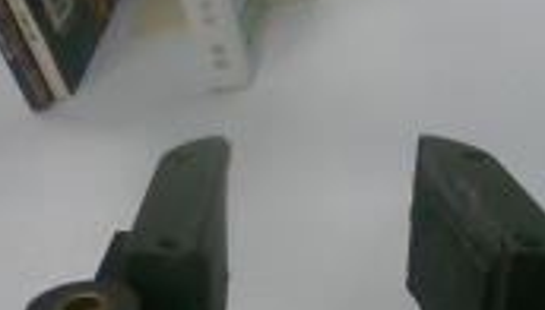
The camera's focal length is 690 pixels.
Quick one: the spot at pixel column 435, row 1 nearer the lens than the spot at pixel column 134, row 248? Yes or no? No.
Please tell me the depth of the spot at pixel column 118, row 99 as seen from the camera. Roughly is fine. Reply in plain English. About 27 centimetres from the camera.
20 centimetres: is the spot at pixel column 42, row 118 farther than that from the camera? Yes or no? Yes.
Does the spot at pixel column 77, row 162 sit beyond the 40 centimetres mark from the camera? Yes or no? No.
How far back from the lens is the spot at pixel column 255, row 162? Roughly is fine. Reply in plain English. The camera is 22 centimetres from the spot at pixel column 255, row 162.
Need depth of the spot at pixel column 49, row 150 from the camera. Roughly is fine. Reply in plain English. Close to 26 centimetres.
